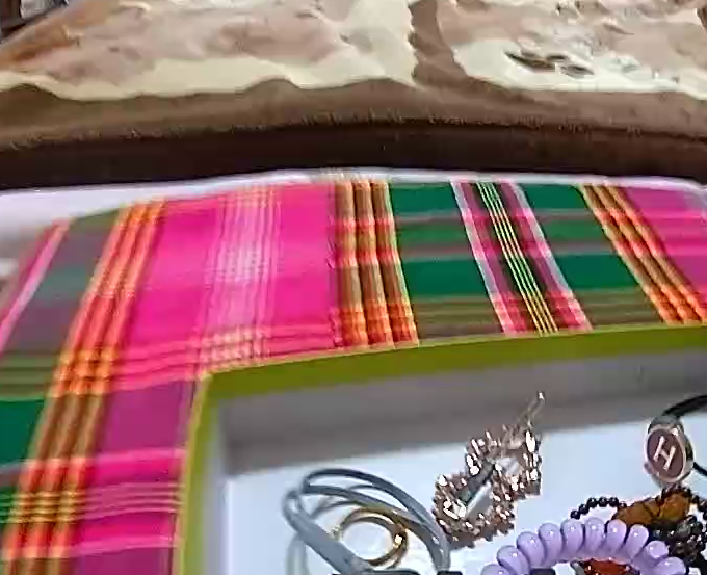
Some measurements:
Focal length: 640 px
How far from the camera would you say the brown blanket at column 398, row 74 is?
~0.729 metres.

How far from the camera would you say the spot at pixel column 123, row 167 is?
~0.490 metres.

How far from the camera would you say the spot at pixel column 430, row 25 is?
~1.010 metres.

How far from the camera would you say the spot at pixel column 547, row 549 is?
~0.119 metres.

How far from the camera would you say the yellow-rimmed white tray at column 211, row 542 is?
~0.171 metres.

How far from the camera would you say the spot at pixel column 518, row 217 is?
~0.336 metres.

